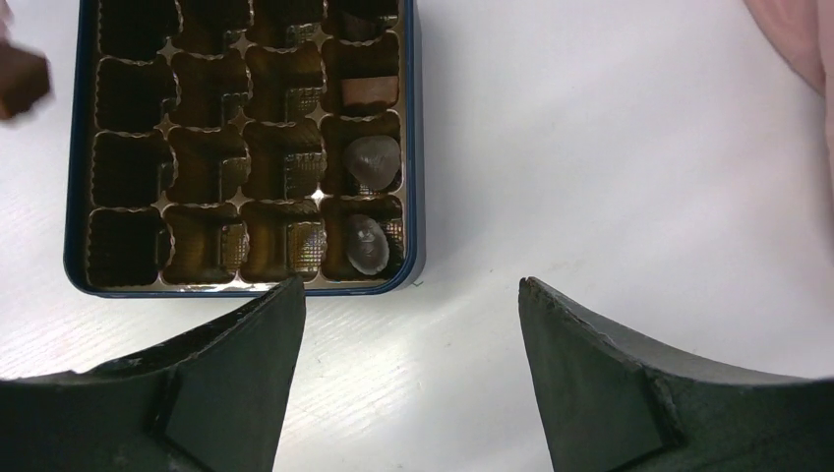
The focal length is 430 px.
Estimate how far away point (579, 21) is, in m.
0.26
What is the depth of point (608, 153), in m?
0.25
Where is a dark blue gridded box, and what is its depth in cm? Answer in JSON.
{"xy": [233, 88], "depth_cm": 26.7}
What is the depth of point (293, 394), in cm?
25.5
